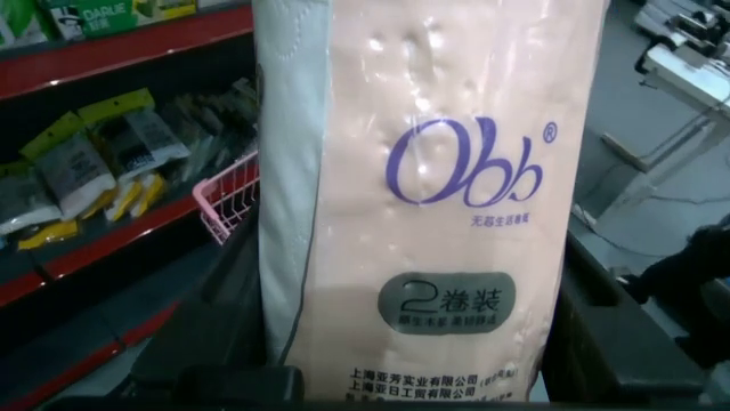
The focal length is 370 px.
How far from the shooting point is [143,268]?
1124 millimetres

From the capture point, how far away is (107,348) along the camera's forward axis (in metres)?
1.067

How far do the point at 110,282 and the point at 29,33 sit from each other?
0.798 meters

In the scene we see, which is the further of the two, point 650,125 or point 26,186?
point 650,125

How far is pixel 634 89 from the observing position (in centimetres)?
234.1

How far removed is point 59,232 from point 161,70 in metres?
0.434

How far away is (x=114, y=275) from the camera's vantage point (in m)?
1.059

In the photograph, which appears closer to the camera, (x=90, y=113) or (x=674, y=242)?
(x=90, y=113)

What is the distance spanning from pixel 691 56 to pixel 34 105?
6.286 ft

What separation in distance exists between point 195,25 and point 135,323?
908 millimetres

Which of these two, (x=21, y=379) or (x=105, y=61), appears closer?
(x=105, y=61)

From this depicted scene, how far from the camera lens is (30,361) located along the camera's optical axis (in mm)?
1012

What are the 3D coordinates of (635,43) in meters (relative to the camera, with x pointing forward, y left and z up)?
(2.664, -1.955, 1.160)

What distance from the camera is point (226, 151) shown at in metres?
0.934

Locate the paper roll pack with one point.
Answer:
[457,171]

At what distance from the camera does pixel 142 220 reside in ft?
2.759

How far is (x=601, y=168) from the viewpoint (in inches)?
75.00

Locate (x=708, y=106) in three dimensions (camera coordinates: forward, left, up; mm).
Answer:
(1213, -1126, 323)
